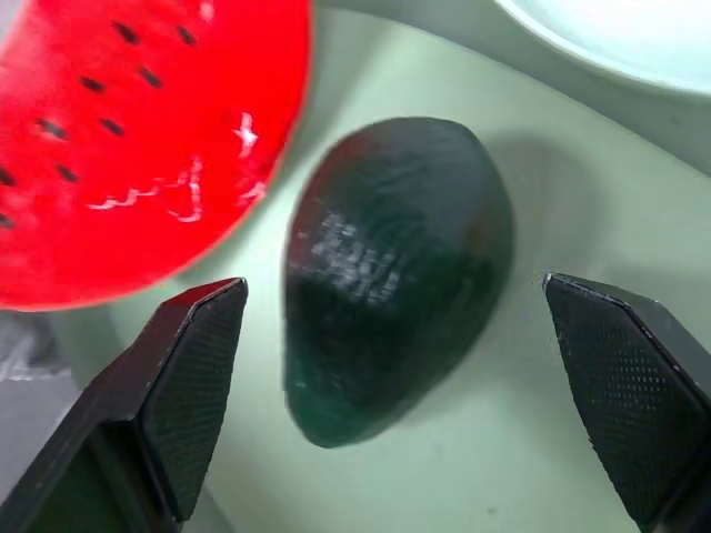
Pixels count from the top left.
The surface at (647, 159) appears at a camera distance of 123 millimetres.
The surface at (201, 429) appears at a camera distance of 74 millimetres.
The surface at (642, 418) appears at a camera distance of 69 millimetres.
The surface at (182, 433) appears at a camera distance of 67 millimetres.
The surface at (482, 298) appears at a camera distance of 105 millimetres.
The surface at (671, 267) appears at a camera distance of 117 millimetres.
